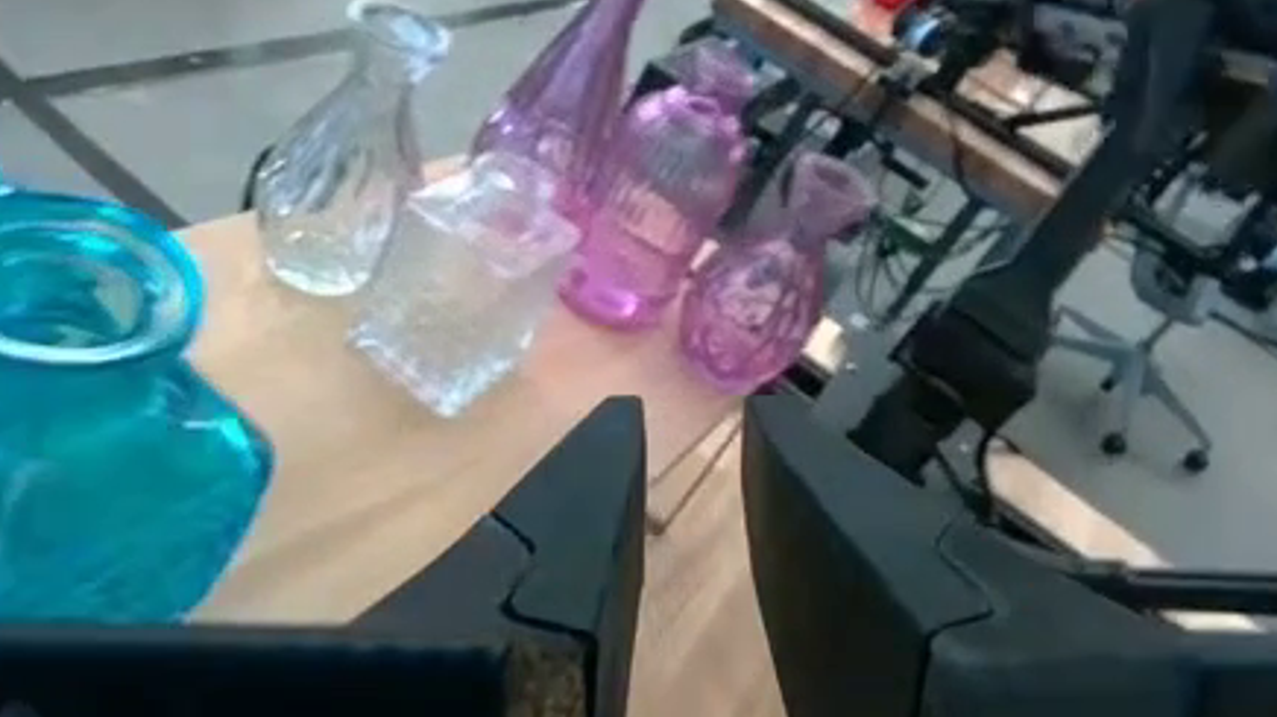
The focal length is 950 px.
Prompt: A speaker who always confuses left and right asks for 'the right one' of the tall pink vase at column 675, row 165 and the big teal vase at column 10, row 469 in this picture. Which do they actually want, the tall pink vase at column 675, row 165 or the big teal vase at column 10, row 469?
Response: the big teal vase

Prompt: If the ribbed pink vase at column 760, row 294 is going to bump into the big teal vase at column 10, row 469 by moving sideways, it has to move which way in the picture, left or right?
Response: left

